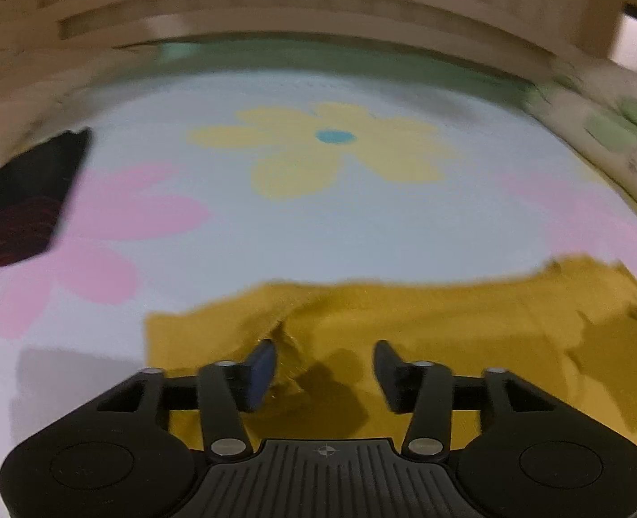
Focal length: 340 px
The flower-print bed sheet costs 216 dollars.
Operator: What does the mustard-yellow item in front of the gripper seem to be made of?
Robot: It seems to be made of soft fabric.
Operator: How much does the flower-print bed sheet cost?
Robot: The flower-print bed sheet costs 216 dollars.
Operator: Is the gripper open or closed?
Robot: It is open.
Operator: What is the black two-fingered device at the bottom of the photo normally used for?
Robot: It is normally used for gripping and picking up objects.
Operator: In this picture, how far from the camera is the folded mustard sweater seen at (442, 326) in inches? Spell it out.
Robot: eight inches
